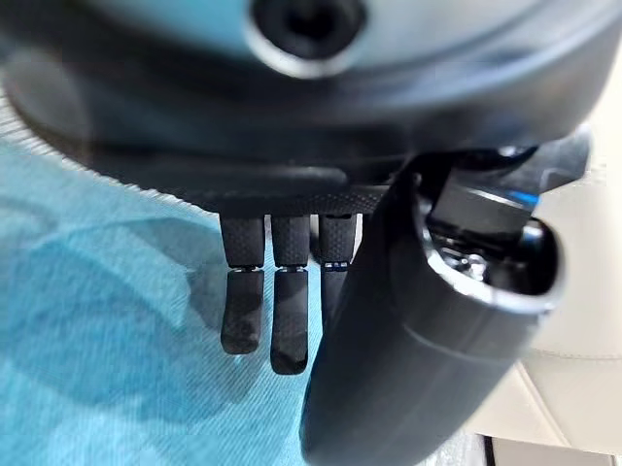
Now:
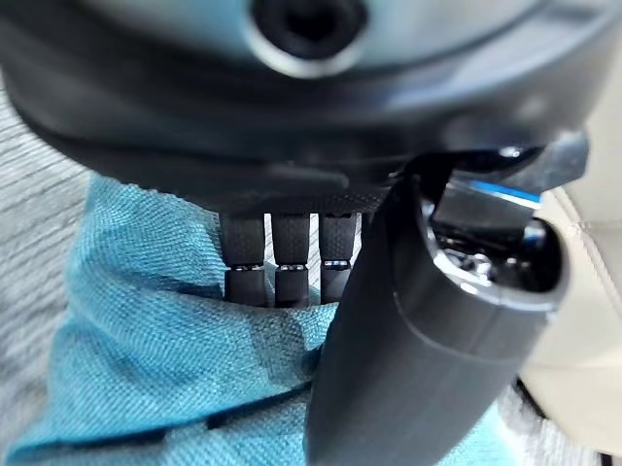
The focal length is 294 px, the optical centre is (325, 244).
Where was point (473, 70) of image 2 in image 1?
moved
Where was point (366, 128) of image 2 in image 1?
on the gripper
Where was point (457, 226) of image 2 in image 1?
on the gripper
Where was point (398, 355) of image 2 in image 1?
on the gripper
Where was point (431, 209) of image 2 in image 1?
moved
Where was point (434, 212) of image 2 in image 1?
moved
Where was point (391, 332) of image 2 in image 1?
on the gripper
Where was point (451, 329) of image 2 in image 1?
on the gripper
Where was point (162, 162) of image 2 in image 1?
on the gripper
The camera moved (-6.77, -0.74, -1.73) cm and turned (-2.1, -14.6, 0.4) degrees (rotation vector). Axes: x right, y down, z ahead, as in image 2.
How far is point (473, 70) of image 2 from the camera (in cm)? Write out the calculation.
Same point in image 1: it moved, so can't triangulate
Depth ≈ 4.5 cm
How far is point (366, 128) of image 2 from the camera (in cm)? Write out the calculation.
Same point in image 1: it moves with the camera, so can't triangulate
Depth ≈ 5.2 cm
